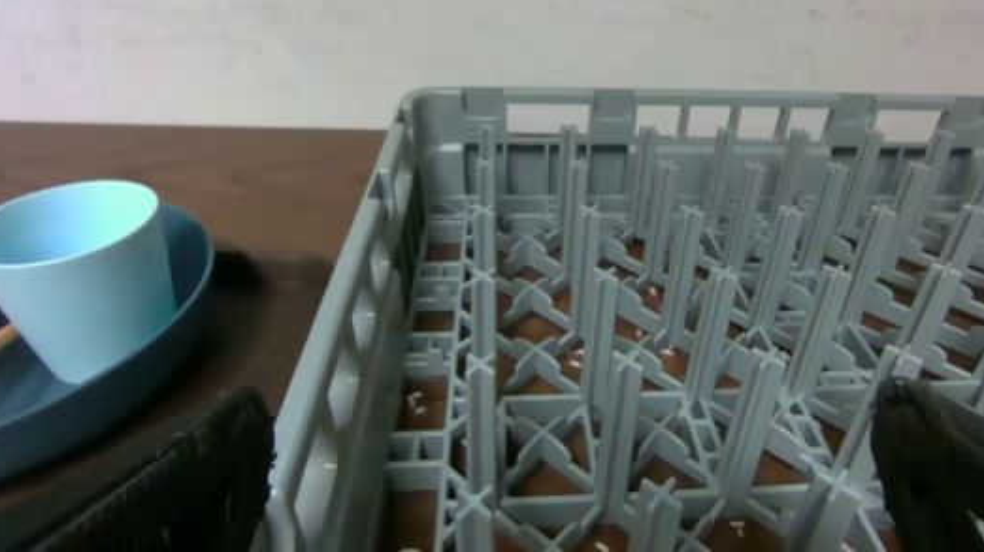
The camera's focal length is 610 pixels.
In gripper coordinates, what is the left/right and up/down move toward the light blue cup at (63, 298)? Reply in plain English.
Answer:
You'd move 0.218 metres left and 0.074 metres down.
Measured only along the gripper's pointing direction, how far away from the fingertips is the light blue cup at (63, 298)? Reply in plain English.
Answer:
Approximately 0.152 metres.
